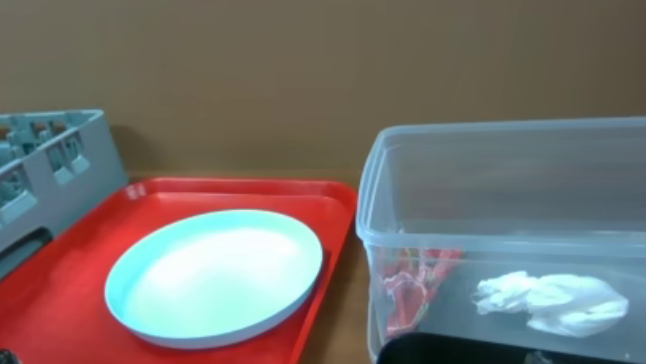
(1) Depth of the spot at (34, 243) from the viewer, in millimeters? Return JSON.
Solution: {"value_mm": 499}
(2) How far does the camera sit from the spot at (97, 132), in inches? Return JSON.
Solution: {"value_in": 23.8}
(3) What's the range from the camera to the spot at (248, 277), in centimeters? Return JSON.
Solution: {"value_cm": 44.2}
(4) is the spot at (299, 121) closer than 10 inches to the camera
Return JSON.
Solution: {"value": false}
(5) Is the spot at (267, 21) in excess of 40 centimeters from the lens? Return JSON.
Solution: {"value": true}
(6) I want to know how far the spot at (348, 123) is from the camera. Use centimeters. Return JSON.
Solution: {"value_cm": 60.1}
